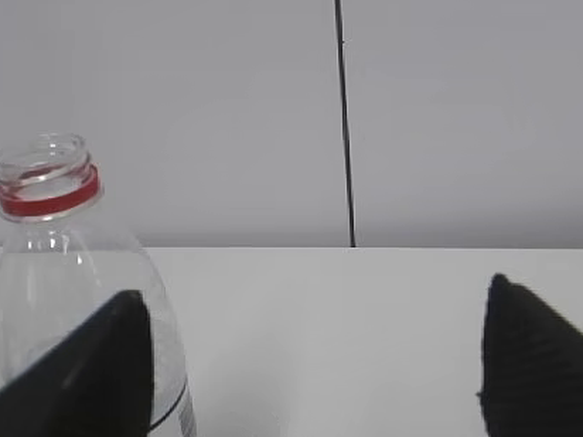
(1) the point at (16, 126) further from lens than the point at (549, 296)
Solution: Yes
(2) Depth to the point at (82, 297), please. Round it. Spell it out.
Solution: Twenty-four centimetres
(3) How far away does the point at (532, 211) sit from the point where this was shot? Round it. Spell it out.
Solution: Fifty-seven centimetres
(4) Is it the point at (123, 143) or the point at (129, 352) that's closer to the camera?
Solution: The point at (129, 352)
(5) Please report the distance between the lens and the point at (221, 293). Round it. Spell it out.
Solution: Fifty-five centimetres
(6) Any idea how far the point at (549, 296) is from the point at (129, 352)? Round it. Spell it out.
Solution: Forty-five centimetres
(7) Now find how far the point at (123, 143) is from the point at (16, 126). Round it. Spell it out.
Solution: Nine centimetres
